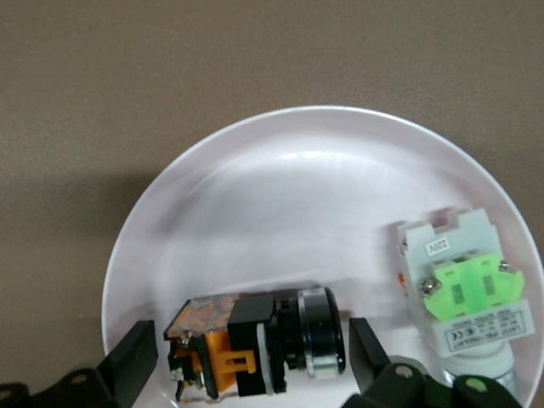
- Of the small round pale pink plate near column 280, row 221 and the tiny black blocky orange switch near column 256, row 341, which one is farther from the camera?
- the small round pale pink plate
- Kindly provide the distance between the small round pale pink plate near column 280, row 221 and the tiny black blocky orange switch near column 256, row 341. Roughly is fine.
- 51 millimetres
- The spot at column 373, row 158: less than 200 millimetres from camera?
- yes
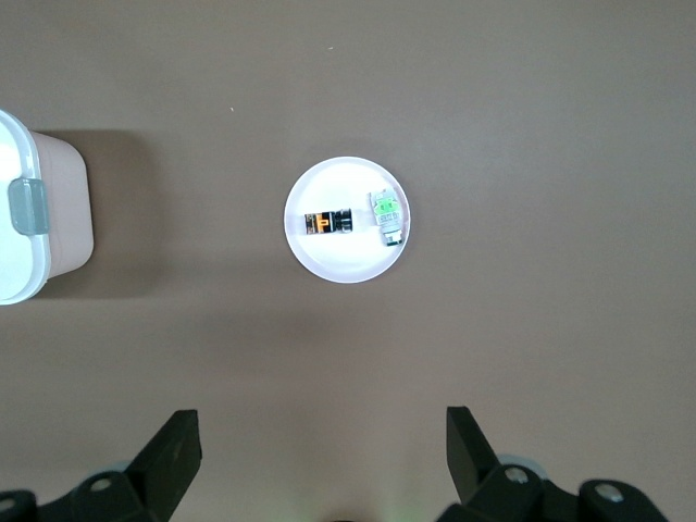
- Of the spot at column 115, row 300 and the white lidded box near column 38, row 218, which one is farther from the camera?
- the spot at column 115, row 300
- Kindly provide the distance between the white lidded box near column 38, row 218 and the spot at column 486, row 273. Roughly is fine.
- 595 millimetres
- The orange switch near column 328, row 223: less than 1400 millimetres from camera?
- yes
